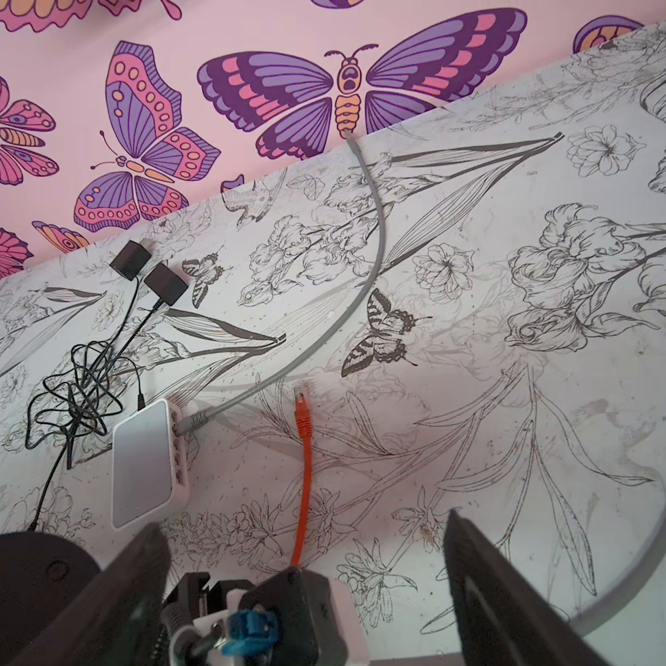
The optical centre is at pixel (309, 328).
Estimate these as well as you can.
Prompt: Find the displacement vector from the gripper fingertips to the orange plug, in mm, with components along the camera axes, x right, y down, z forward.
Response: [1, 22, 234]

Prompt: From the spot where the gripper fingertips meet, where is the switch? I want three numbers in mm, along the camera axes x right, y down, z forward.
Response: [-142, 70, 258]

